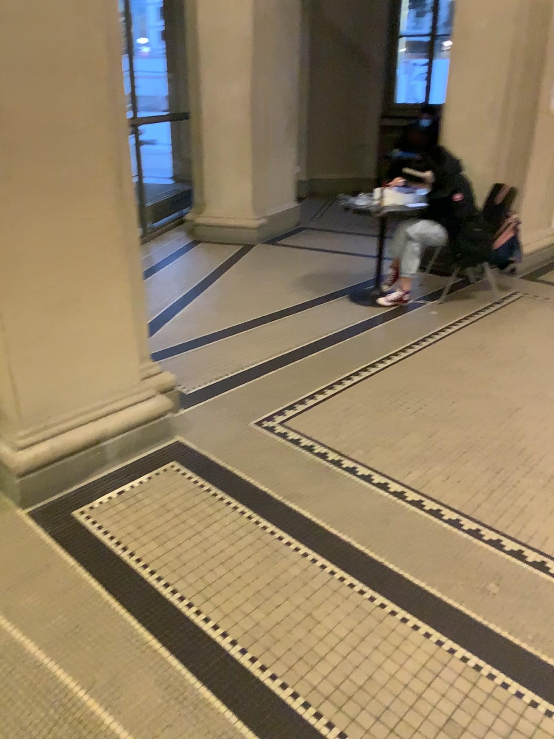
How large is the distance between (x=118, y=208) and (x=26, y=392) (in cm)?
79

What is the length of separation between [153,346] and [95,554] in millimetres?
1820

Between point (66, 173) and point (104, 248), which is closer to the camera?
point (66, 173)

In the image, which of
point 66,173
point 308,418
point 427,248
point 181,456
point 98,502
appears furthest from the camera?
point 427,248

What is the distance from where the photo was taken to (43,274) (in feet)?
7.24

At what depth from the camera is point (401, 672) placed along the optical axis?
169 centimetres

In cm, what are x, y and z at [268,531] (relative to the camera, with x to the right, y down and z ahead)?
(-3, 61, 222)

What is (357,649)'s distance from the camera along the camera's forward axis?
5.75 ft

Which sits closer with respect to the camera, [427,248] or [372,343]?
[372,343]

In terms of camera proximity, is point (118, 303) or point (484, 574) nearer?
point (484, 574)

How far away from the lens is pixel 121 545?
7.02 feet

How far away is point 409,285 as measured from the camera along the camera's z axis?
15.4 ft

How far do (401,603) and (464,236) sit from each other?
3.11 metres

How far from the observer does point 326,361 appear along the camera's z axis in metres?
3.60

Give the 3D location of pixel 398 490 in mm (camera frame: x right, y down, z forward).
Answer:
(490, 518, 2451)

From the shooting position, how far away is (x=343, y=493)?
7.98ft

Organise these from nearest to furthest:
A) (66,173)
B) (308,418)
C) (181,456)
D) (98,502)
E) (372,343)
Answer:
(66,173), (98,502), (181,456), (308,418), (372,343)

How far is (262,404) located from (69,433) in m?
1.02

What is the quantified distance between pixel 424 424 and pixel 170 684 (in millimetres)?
1726

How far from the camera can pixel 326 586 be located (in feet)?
6.48

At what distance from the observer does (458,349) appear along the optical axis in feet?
12.4

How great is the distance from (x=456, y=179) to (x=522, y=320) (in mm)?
1084

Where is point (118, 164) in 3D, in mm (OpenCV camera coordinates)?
(-598, -747, 2322)
